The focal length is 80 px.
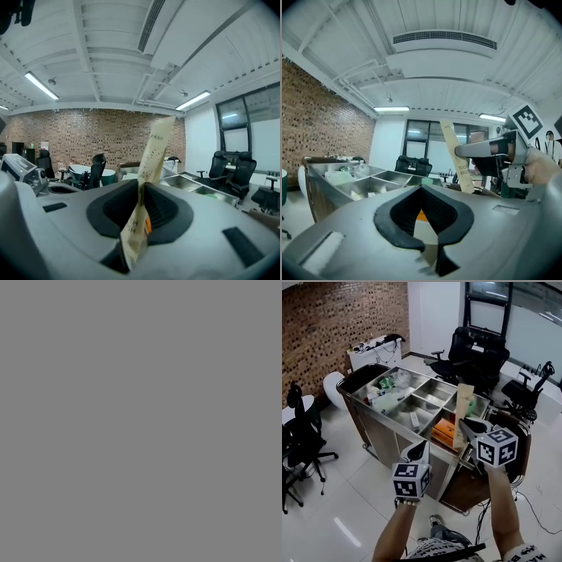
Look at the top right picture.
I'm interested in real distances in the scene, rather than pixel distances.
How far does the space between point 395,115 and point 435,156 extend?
87.90 inches

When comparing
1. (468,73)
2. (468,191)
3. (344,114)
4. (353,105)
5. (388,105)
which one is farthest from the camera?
(388,105)

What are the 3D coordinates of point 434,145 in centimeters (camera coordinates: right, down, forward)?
(47.2, 19.9, 314.1)

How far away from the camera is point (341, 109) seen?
161.5 cm

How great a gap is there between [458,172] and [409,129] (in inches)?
127.45

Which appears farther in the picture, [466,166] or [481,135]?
[481,135]

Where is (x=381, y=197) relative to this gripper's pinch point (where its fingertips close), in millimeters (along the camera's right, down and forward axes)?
(-45, 11, -34)

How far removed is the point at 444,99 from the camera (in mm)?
2295

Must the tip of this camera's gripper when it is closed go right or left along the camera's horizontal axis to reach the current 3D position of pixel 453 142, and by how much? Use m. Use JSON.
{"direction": "right", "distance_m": 0.076}

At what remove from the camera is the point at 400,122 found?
3074 mm

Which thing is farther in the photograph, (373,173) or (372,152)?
(372,152)

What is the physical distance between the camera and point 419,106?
2839mm

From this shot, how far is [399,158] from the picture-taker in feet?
7.54

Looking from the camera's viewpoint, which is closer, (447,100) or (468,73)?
(468,73)

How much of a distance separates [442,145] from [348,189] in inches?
120.84

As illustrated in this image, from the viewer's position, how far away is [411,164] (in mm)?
2942

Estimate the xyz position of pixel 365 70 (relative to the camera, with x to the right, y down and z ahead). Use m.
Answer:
(-1.025, -1.296, 1.059)

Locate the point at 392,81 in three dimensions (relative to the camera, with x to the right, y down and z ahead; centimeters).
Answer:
(-63.9, -129.1, 152.8)

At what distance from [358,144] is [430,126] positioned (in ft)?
9.04

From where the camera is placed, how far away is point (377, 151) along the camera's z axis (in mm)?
2929

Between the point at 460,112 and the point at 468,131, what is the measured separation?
2.827 feet

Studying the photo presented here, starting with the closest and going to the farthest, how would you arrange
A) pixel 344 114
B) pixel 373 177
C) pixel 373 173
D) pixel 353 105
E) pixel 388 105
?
pixel 373 177
pixel 373 173
pixel 344 114
pixel 353 105
pixel 388 105

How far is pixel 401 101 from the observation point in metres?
2.51

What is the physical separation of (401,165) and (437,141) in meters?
1.63

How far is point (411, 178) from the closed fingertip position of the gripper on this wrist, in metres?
0.49

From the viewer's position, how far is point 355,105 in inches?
81.06

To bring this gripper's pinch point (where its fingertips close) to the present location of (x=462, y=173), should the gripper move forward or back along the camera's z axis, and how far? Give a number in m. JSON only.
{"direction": "forward", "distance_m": 0.056}
